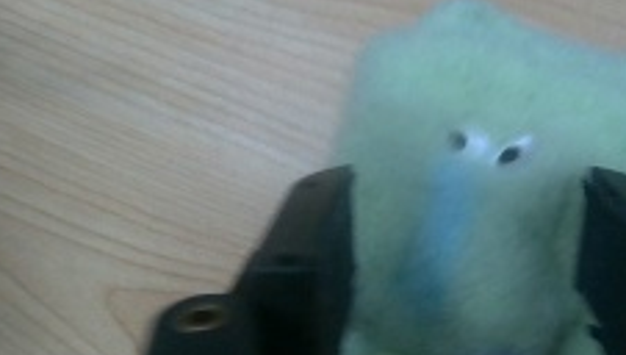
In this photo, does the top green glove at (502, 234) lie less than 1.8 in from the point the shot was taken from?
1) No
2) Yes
1
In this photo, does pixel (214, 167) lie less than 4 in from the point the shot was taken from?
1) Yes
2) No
2
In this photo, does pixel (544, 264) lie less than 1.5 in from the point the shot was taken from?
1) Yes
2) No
2
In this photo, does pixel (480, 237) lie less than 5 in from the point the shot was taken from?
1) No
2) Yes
2
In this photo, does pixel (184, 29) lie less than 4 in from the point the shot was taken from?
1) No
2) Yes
1
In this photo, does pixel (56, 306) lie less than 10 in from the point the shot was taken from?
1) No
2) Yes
2
